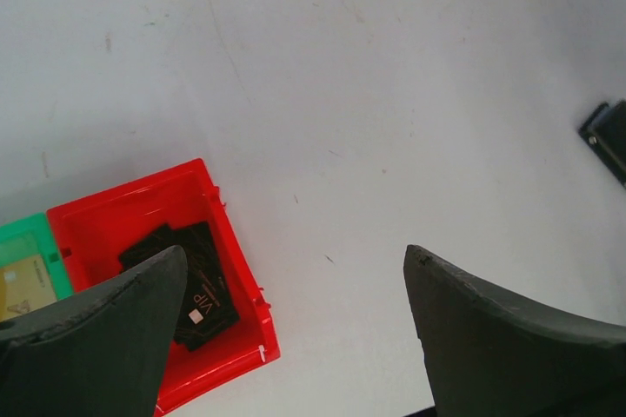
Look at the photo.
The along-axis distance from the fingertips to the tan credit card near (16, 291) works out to 6.9 centimetres.
